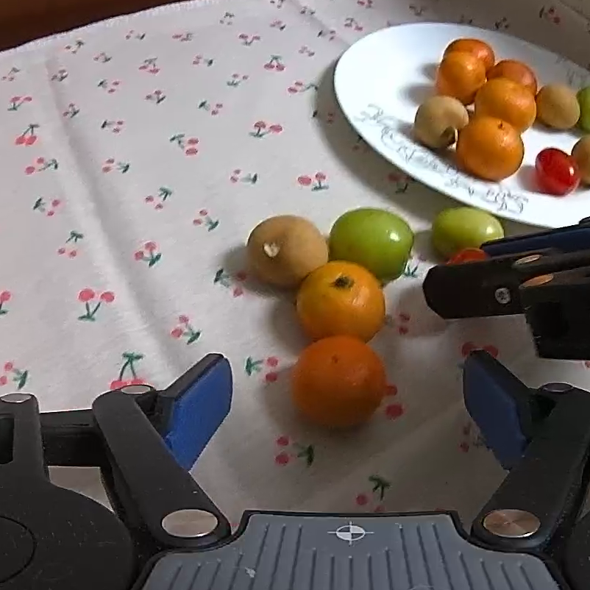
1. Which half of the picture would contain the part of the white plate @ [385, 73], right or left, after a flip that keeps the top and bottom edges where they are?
left
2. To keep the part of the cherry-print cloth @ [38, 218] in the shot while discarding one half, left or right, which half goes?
right
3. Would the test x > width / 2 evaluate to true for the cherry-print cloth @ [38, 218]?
no
